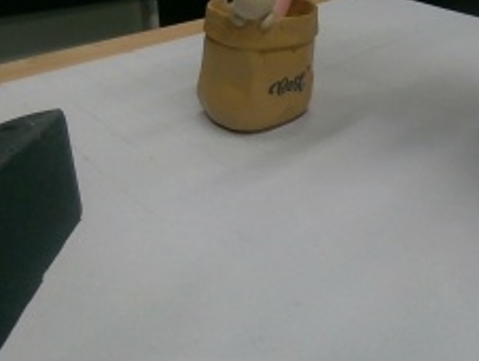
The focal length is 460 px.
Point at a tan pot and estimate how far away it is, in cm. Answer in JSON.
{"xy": [255, 79], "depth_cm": 29.8}
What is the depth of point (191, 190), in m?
0.264
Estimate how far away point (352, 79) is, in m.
0.409
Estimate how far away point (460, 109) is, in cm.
36.7
